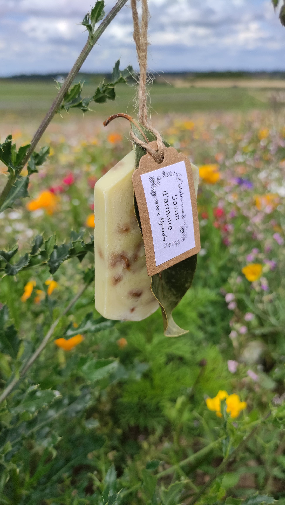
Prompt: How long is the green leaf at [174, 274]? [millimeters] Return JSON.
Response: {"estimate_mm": 97}

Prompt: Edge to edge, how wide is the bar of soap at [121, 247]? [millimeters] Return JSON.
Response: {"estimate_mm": 48}

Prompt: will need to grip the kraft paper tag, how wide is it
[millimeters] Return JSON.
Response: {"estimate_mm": 24}

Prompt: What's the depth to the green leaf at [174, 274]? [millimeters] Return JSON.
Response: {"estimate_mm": 212}

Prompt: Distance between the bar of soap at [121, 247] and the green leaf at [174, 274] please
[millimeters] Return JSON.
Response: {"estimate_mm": 30}

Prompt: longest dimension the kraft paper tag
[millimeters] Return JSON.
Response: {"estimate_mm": 53}

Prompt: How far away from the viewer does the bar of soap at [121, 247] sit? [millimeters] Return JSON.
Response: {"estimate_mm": 198}

